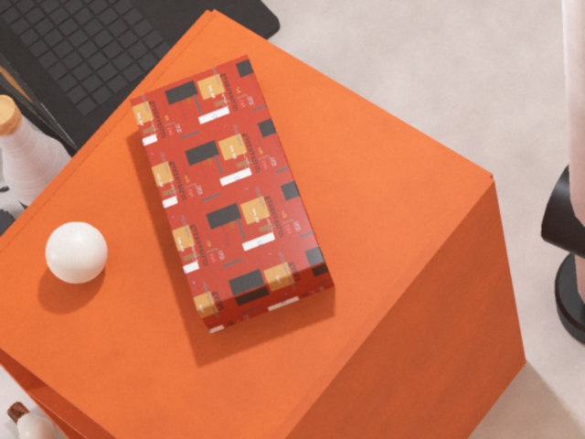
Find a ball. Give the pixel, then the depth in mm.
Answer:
(76,252), 1084 mm

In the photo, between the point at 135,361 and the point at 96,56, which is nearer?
the point at 135,361

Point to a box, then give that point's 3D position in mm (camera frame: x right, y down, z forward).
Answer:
(229, 195), at (-43, -17, 1083)

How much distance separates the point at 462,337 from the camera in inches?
47.55

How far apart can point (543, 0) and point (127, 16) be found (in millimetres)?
419

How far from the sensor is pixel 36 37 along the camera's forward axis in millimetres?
1629

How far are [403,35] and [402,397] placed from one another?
0.498 metres

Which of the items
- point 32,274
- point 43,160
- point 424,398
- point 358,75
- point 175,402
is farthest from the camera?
point 358,75

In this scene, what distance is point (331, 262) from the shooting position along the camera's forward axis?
42.80 inches

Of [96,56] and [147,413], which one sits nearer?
[147,413]

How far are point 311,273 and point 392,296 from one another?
5.8 cm

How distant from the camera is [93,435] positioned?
123.6cm

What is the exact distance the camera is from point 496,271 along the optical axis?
1191 mm

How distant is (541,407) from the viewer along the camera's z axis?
1.350 metres

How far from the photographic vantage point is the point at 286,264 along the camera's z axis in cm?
104.9

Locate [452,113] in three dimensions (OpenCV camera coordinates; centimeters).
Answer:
(15.2, -10.0, 150.4)

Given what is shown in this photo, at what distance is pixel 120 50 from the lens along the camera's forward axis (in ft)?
5.248

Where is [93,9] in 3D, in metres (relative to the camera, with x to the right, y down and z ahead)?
(-0.204, -0.216, 1.631)

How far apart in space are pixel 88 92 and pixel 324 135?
50.7 cm
